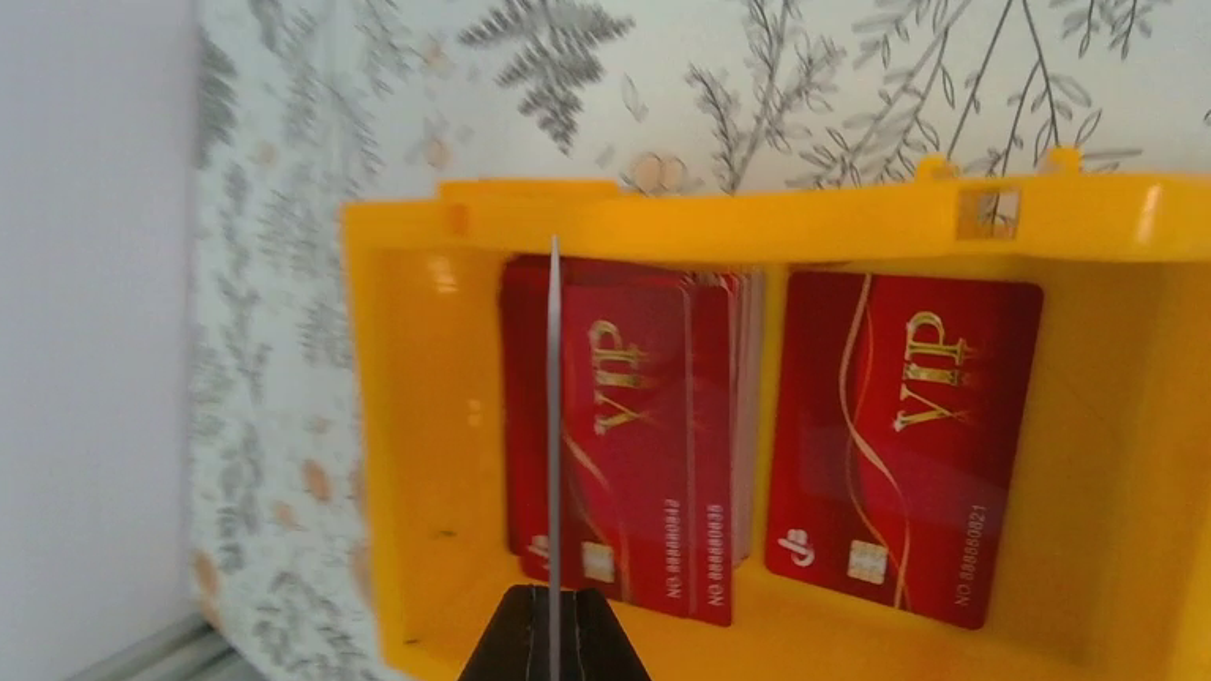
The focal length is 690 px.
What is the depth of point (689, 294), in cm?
15.6
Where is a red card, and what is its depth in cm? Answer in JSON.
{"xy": [907, 346], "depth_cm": 16.1}
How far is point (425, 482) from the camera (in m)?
0.175
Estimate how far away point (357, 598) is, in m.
0.317
